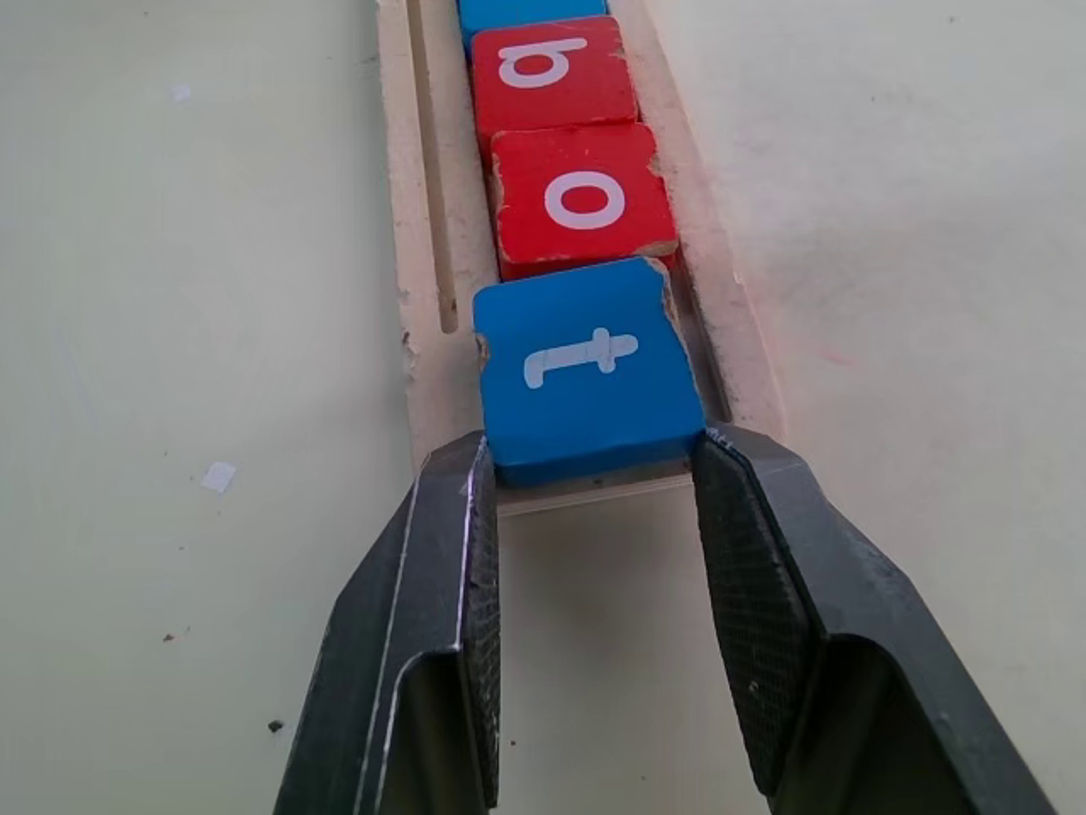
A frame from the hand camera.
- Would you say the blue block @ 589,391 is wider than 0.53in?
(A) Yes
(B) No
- (A)
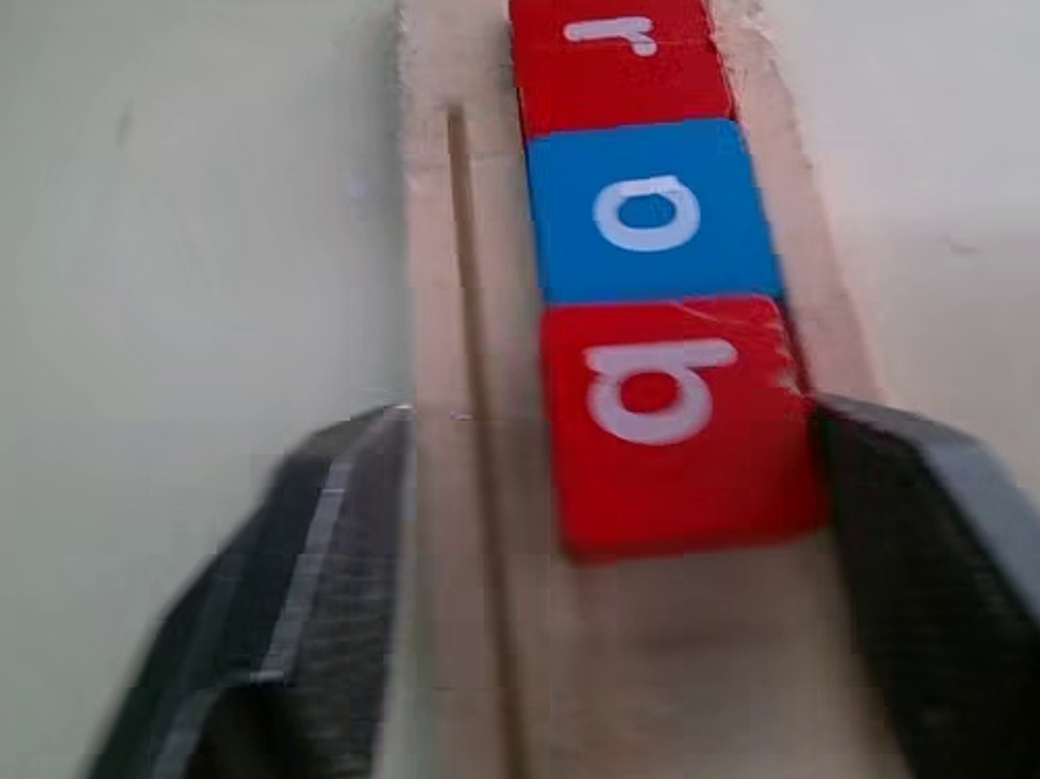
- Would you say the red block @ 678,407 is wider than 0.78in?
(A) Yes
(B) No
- (A)
